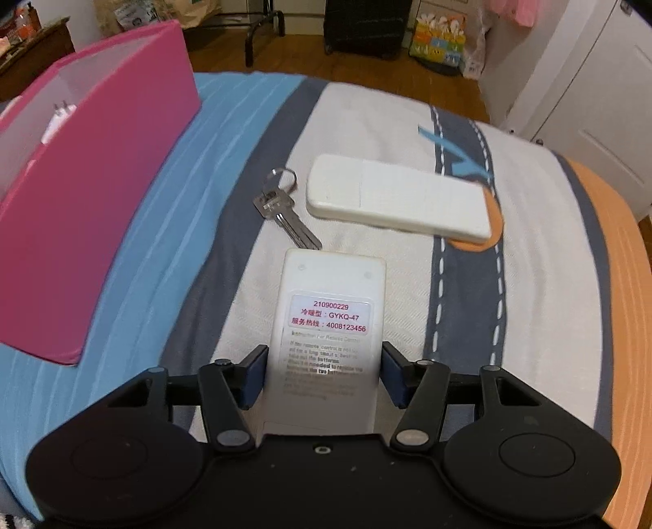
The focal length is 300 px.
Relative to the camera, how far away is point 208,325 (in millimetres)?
173

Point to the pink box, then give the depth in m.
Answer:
(102, 195), 0.162 m

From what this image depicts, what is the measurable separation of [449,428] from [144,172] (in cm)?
27.9

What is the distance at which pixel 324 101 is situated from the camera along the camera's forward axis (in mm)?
272

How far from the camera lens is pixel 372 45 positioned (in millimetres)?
1029

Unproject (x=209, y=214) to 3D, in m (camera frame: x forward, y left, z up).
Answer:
(0.204, 0.080, 0.049)

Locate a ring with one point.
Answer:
(295, 178)

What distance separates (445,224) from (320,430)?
0.523 feet

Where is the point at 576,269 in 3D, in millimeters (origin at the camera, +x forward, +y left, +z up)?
(201, -229, 12)

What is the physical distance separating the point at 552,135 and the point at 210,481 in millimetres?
1342

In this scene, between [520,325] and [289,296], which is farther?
[520,325]

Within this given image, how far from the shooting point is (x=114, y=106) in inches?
5.73

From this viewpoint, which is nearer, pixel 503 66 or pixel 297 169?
pixel 297 169

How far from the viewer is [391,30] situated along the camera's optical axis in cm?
94.1

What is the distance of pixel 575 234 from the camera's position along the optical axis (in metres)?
0.218

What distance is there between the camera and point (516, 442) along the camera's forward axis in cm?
4.8

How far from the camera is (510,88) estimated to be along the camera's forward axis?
819mm

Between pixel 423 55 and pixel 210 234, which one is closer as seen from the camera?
pixel 210 234

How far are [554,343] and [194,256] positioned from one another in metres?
0.266

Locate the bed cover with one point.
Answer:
(537, 243)
